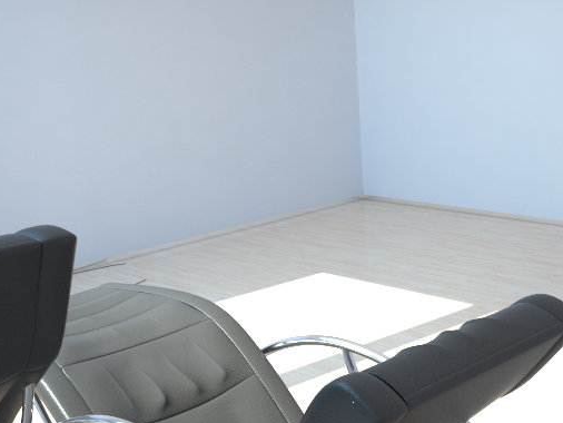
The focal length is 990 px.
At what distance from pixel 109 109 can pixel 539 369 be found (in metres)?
4.90

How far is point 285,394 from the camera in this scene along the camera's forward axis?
3.19 meters

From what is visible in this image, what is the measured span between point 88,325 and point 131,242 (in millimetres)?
3782

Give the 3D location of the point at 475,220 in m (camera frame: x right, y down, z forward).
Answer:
(1.49, 0.07, 7.49)

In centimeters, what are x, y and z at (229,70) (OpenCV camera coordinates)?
(-38, -106, 749)

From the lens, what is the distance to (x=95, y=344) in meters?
3.16

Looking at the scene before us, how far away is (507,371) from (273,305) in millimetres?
3569

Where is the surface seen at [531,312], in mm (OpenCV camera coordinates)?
(591, 239, 2296)

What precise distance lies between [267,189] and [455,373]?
5.88 metres

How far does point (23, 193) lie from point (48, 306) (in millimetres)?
4536

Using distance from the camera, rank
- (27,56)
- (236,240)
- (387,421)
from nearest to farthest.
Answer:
(387,421) → (27,56) → (236,240)

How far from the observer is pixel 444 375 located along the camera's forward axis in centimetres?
201

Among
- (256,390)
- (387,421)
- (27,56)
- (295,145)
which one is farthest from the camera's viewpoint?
(295,145)

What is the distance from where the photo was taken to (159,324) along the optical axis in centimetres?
331

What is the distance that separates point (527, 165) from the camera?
23.8ft

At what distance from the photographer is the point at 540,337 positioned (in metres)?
2.22

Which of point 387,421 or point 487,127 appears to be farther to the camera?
point 487,127

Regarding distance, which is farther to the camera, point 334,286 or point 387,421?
point 334,286

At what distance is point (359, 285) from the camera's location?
5.99 m

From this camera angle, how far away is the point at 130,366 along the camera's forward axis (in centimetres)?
311

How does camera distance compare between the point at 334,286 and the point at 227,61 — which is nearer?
the point at 334,286

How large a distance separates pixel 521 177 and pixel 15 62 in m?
3.66

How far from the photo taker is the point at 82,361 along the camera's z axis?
3.05 metres
